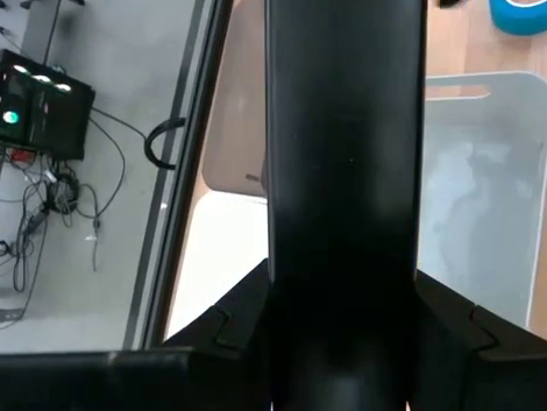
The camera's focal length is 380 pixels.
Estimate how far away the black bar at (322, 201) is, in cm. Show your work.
Actual size: about 3.0 cm
Endpoints: (268, 201), (418, 201)
Size in the image = 418 - 268 = 150 px
Distance from the camera = focal length * actual size / size in the image = 380 * 3.0 / 150 = 7.6 cm
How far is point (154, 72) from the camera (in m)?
1.92
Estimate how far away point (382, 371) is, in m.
0.08
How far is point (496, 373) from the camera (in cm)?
5.4
